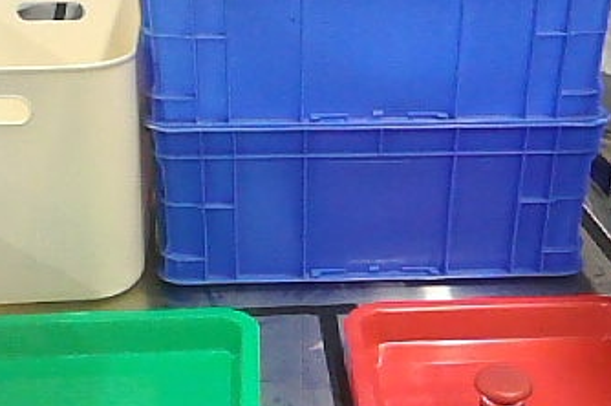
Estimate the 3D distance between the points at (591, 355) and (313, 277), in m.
0.265
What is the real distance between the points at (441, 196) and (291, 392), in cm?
24.1
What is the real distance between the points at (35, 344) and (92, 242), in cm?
10.3
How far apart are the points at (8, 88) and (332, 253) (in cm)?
32.7
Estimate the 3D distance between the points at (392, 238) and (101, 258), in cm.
27.2
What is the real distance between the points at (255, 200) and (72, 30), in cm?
39.1
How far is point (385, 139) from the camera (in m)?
0.817
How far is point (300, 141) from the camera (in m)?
0.813
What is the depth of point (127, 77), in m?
0.761
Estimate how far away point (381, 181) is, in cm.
83.5
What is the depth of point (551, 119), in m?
0.812
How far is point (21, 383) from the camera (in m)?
0.732
